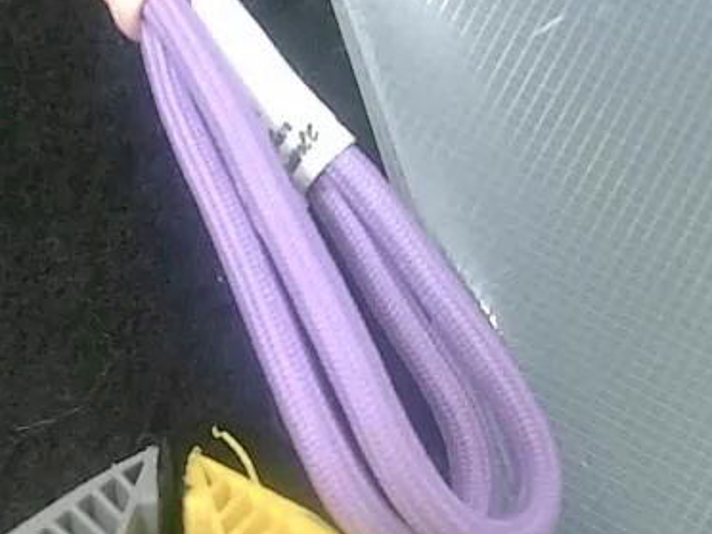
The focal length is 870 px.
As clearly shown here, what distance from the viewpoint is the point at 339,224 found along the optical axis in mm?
129

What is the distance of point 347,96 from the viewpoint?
144 millimetres

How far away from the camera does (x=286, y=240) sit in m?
0.118

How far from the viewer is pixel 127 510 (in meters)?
0.112

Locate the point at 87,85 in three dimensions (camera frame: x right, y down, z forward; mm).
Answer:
(-42, -29, 135)

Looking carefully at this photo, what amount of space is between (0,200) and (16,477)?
0.043 m

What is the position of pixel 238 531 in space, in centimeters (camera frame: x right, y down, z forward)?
(-1.5, 3.4, 11.0)

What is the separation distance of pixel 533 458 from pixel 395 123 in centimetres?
5.9

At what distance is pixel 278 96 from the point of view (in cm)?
12.9

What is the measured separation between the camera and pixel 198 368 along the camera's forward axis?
133 mm

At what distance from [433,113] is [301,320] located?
5.1 centimetres

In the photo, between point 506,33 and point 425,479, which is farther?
point 506,33

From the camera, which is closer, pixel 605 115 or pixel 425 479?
pixel 425 479

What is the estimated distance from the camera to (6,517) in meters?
0.127

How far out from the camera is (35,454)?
5.05 inches

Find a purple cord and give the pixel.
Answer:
(330, 311)

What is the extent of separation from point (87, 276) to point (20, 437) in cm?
2.7
